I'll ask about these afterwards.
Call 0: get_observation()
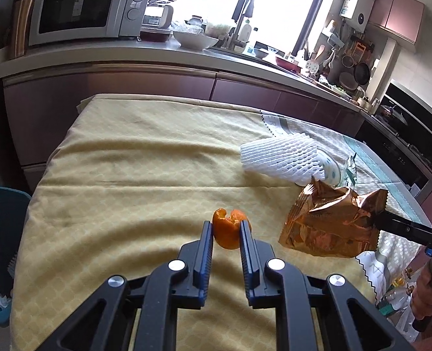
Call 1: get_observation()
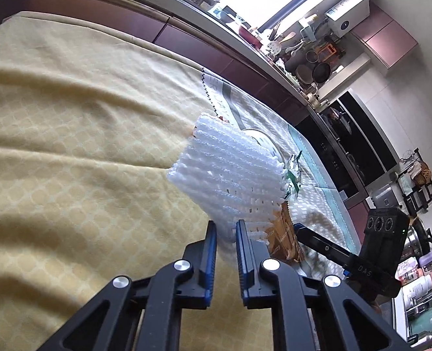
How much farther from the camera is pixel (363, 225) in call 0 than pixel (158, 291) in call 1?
86 millimeters.

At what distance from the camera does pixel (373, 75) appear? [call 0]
1408 millimeters.

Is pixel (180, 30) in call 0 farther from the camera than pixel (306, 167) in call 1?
Yep.

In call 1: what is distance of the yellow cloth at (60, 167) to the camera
101 millimeters.

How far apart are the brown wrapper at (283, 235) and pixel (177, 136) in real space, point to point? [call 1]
157 millimeters.

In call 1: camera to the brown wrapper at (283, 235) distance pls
207 millimeters.

